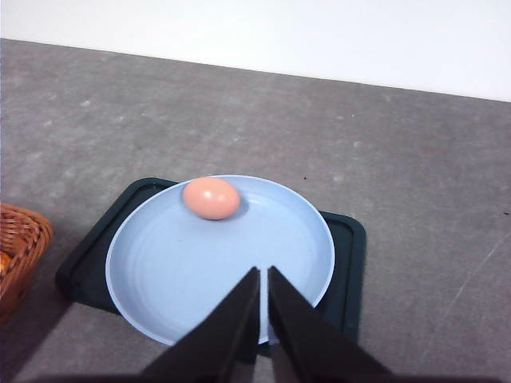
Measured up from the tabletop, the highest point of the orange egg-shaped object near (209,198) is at 4.9 cm.
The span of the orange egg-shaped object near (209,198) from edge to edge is 5.6 cm.
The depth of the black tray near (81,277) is 32.7 cm.
